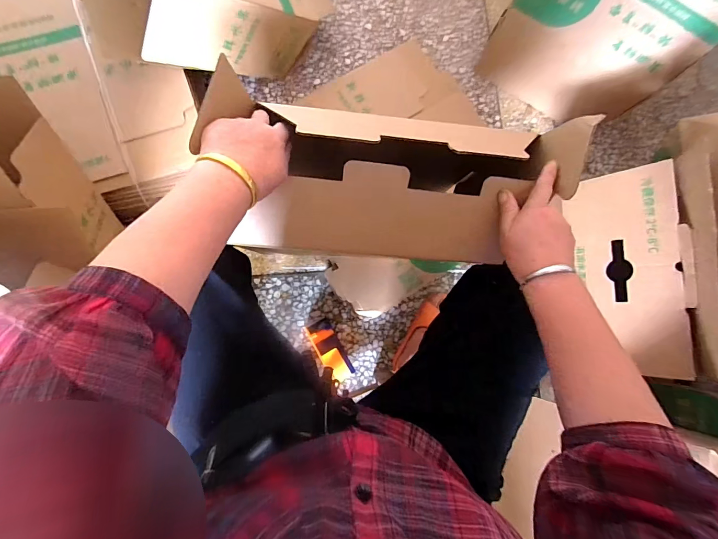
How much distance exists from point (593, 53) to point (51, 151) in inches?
44.35

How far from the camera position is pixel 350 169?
408mm

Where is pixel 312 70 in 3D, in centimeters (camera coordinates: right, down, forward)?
(-12.7, -54.0, 99.2)

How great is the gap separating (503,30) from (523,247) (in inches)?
29.60

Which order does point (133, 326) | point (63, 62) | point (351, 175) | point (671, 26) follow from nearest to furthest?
point (133, 326) → point (351, 175) → point (671, 26) → point (63, 62)

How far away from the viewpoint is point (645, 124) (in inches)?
43.78

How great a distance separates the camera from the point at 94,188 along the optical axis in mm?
728

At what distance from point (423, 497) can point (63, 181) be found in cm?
74.3

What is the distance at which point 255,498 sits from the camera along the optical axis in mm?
267

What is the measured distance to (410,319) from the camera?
3.094 feet

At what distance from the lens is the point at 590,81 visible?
3.010ft

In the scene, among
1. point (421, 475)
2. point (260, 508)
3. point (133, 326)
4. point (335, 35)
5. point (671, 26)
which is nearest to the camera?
point (133, 326)

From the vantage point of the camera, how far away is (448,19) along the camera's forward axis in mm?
1069

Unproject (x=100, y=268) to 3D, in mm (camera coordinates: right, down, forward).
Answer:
(-174, -1, 245)

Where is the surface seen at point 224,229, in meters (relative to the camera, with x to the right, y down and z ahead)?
(-0.119, -0.035, 0.323)

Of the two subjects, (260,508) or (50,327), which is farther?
(260,508)

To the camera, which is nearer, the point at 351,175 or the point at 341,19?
the point at 351,175

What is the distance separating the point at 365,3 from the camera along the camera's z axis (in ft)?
3.42

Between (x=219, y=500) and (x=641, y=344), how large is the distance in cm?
74.3

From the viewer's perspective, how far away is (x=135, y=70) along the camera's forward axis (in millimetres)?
820

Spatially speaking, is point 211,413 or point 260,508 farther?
point 211,413

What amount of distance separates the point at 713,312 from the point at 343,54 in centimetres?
98.8

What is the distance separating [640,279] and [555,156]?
39.8cm
